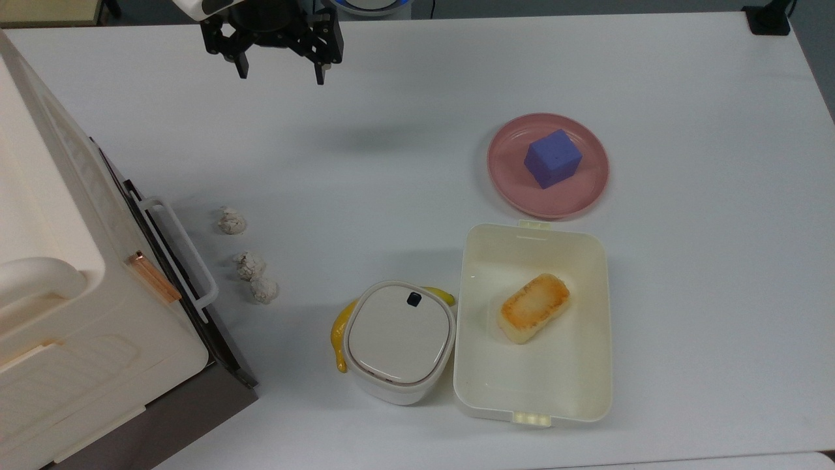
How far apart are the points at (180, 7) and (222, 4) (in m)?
0.036
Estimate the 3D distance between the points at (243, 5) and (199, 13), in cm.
5.7
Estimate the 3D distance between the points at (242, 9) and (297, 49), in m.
0.089
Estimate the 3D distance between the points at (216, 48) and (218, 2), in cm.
14.6
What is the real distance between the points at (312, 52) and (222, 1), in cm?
14.6
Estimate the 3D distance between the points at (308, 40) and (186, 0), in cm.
16.8
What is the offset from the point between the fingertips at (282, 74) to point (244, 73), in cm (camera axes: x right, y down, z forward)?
-4.4, 0.2, -1.2
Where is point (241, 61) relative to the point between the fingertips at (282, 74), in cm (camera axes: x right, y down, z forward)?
-4.2, -0.8, -2.7
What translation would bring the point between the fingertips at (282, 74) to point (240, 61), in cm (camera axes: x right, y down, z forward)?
-4.3, -0.7, -3.1
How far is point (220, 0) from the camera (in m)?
0.522
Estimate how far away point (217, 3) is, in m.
0.522
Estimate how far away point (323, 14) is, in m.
0.624
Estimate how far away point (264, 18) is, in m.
0.576
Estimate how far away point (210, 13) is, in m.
0.525
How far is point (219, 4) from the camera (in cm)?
52.4
